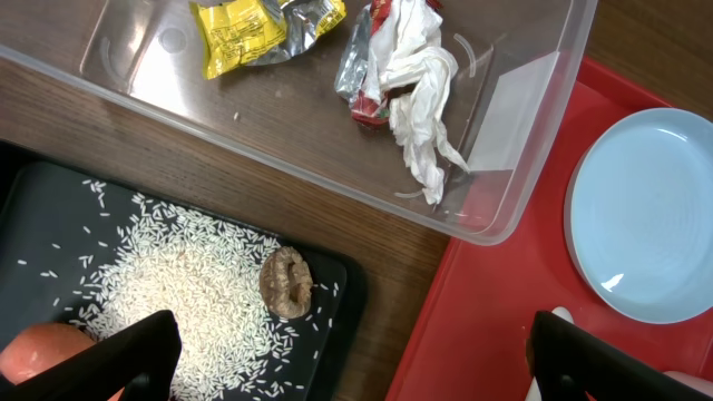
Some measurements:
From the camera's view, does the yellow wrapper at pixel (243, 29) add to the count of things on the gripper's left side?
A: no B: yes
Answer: B
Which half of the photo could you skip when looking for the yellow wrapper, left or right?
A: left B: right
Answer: B
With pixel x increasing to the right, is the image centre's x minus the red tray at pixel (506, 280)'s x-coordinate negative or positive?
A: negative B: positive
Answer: A
